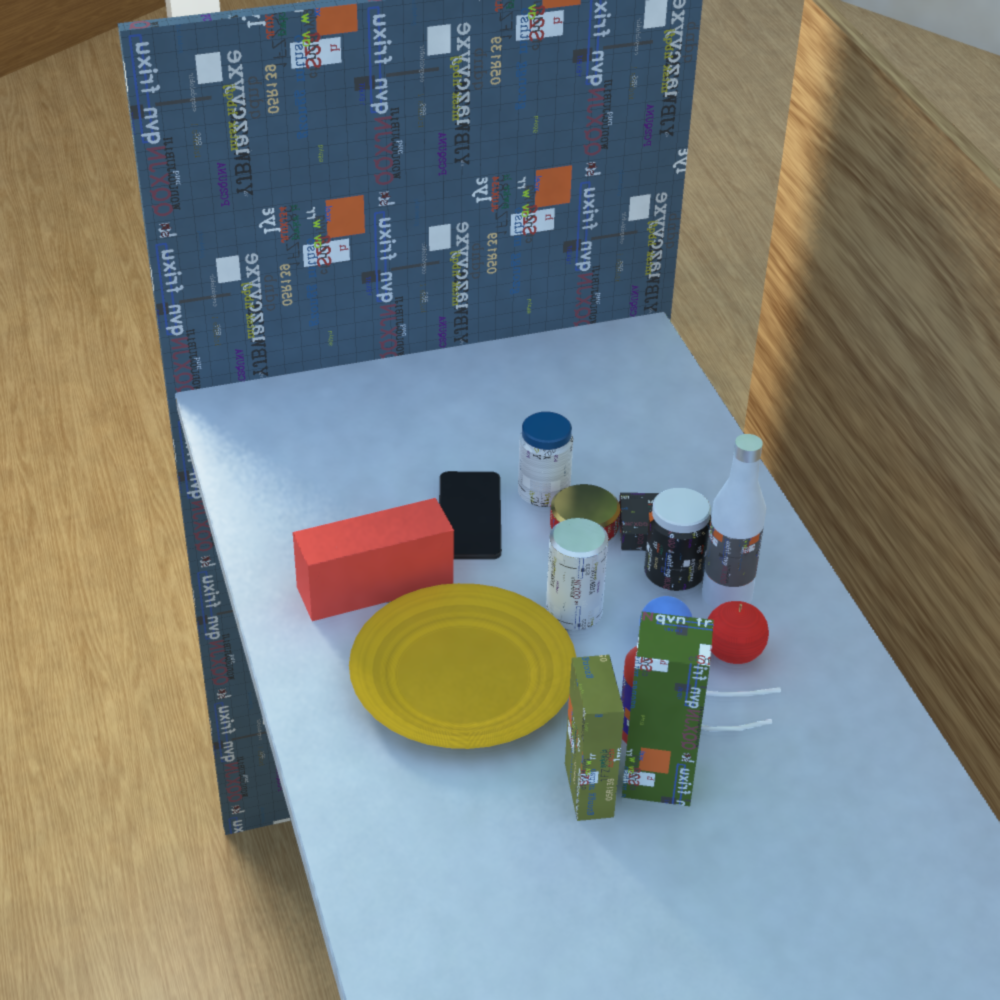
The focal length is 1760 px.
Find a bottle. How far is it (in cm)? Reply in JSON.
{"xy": [736, 529], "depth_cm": 197.9}
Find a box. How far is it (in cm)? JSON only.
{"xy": [667, 707], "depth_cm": 174.9}
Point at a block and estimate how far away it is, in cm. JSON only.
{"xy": [373, 558], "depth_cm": 201.0}
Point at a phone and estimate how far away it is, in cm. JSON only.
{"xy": [473, 512], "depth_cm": 217.5}
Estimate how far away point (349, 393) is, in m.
2.366
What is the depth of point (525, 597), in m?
2.041
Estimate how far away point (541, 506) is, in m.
2.192
